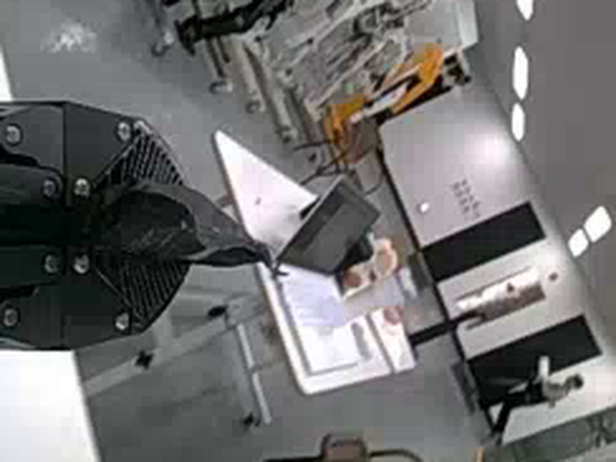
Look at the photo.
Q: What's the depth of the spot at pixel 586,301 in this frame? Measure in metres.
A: The camera is 8.852 m from the spot at pixel 586,301.
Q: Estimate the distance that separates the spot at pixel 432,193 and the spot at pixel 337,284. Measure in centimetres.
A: Somewhere around 751.7 cm.
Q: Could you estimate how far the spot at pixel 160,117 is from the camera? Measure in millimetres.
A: About 2710 mm.
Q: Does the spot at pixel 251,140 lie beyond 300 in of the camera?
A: No.
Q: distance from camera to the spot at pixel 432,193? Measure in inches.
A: 345.7 in.
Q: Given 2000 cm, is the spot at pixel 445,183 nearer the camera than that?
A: Yes.
